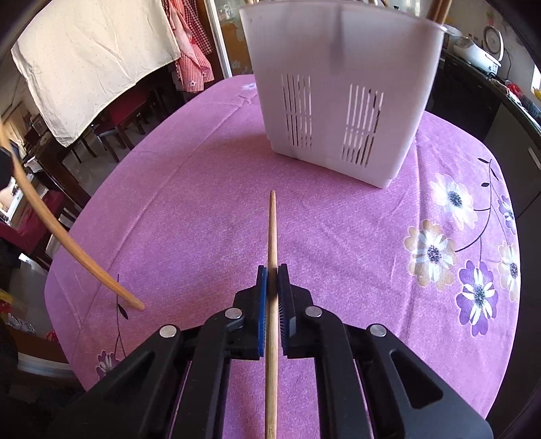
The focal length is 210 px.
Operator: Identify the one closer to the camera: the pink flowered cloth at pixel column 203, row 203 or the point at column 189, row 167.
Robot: The pink flowered cloth at pixel column 203, row 203
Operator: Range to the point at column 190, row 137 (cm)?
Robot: Around 26.5 centimetres
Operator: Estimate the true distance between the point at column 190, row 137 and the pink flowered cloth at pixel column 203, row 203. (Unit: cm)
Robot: Around 13.2 centimetres
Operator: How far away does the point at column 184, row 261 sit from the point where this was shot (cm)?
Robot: Around 16.7 centimetres
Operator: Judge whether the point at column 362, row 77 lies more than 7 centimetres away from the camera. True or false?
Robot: True
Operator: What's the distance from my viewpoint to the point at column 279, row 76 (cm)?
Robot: Around 13.3 centimetres
